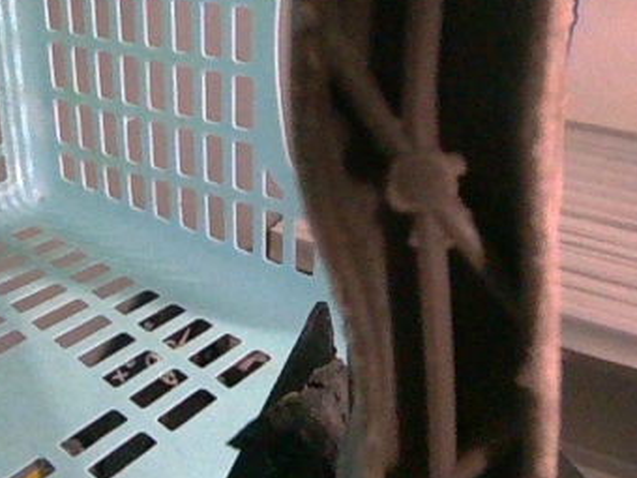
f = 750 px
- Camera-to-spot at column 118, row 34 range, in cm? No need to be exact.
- 31 centimeters.
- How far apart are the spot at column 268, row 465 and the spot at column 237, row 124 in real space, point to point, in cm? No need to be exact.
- 23 centimeters.
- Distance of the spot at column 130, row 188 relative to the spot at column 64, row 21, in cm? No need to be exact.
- 8 centimeters.
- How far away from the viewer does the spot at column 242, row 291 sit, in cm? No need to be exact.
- 32 centimeters.
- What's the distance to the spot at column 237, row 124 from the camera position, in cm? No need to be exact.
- 30 centimeters.
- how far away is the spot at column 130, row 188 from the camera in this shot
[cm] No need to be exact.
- 35 centimeters.
